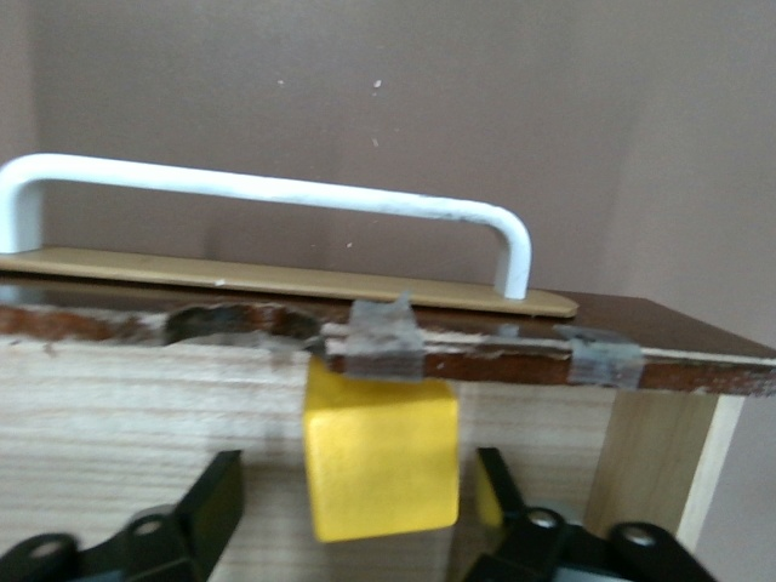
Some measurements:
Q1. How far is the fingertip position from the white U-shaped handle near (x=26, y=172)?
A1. About 14 cm.

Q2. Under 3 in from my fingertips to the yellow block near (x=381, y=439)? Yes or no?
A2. yes

